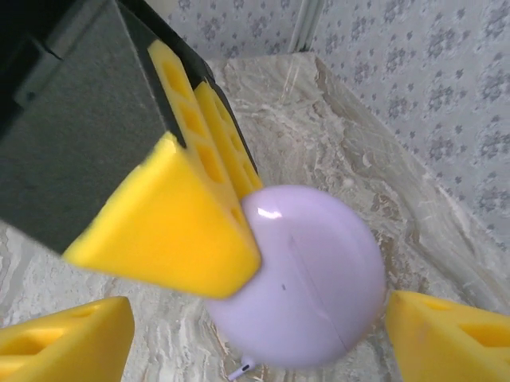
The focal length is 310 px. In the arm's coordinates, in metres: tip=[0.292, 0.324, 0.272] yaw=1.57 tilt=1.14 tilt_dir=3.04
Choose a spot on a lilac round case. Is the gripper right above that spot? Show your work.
Lilac round case: at (314, 298)
Going straight down, the gripper lands at: (259, 309)
Gap right in the image ~ 0.008 m
Gap up in the image ~ -0.004 m
Image right, in the arm's axes = (cos(yaw), sin(yaw)) = (cos(1.57), sin(1.57)) = (0.001, 1.000)
Image up, in the arm's axes = (-sin(yaw), cos(yaw)) = (-1.000, 0.001)
Move = gap right * image right + gap up * image up = 0.008 * (0.001, 1.000) + (-0.004) * (-1.000, 0.001) = (0.004, 0.008) m
Goal = tip + move = (0.292, 0.324) + (0.004, 0.008) = (0.296, 0.332) m
Distance to move = sqrt(0.004**2 + 0.008**2) = 0.009 m
Lined up (within 0.02 m)? 0.009 < 0.02, so yes
